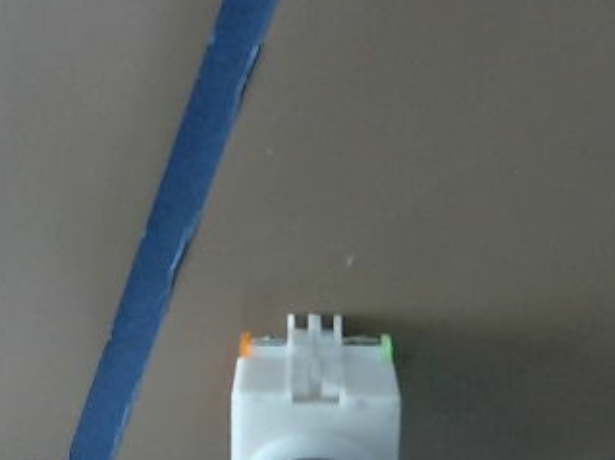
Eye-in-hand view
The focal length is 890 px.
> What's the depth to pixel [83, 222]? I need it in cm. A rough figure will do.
19
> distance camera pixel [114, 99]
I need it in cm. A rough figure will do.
18
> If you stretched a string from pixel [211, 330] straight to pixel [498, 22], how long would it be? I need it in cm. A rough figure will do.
9
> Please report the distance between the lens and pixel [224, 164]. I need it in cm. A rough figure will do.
18
